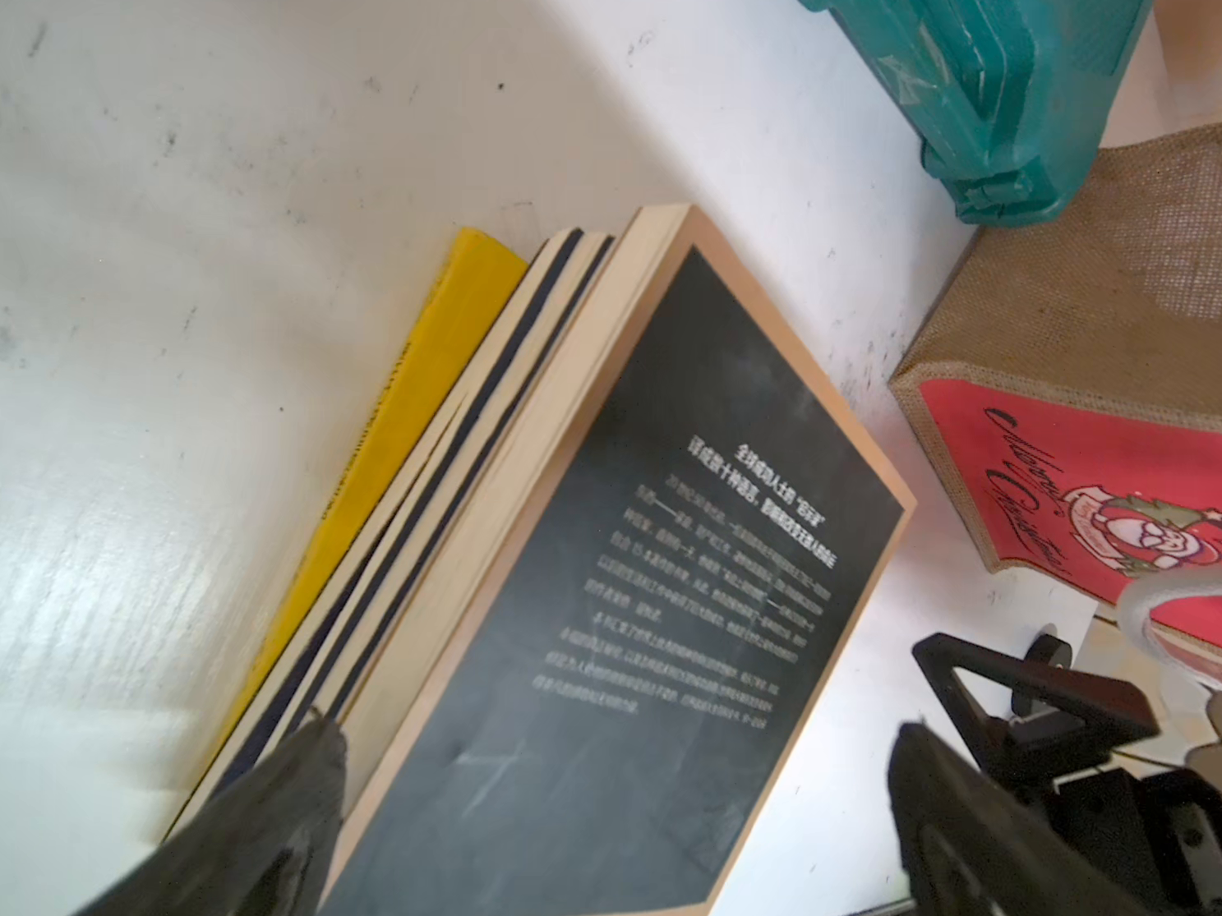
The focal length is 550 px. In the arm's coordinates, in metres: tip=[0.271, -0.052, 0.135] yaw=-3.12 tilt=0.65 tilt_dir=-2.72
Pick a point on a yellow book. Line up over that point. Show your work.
Yellow book: at (480, 275)
Going straight down, the gripper lands at: (547, 671)
Offset right in the picture ~ 0.021 m (measured in the arm's xy plane; from this camera angle, the point appears left of the landing spot)
Offset up in the picture ~ 0.080 m
Picture right, in the arm's axes = (cos(yaw), sin(yaw)) = (cos(-3.12), sin(-3.12)) = (-1.000, -0.022)
Picture up, in the arm's axes = (-sin(yaw), cos(yaw)) = (0.022, -1.000)
Move = offset right * picture right + offset up * picture up = 0.021 * (-1.000, -0.022) + 0.080 * (0.022, -1.000) = (-0.019, -0.080) m
Goal = tip + move = (0.271, -0.052) + (-0.019, -0.080) = (0.252, -0.132) m
Length of the move = sqrt((-0.019)**2 + (-0.080)**2) = 0.082 m
Lined up before moving (within 0.02 m)? 0.082 >= 0.02, so no
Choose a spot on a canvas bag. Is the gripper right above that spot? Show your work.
Canvas bag: at (1148, 385)
Going straight down, the gripper lands at: (547, 671)
Offset right in the picture ~ 0.289 m
Offset up in the picture ~ 0.037 m
Picture right, in the arm's axes = (cos(yaw), sin(yaw)) = (cos(-3.12), sin(-3.12)) = (-1.000, -0.022)
Picture up, in the arm's axes = (-sin(yaw), cos(yaw)) = (0.022, -1.000)
Move = offset right * picture right + offset up * picture up = 0.289 * (-1.000, -0.022) + 0.037 * (0.022, -1.000) = (-0.288, -0.043) m
Goal = tip + move = (0.271, -0.052) + (-0.288, -0.043) = (-0.017, -0.095) m
Length of the move = sqrt((-0.288)**2 + (-0.043)**2) = 0.291 m
Lined up (within 0.02 m)? 0.291 >= 0.02, so no
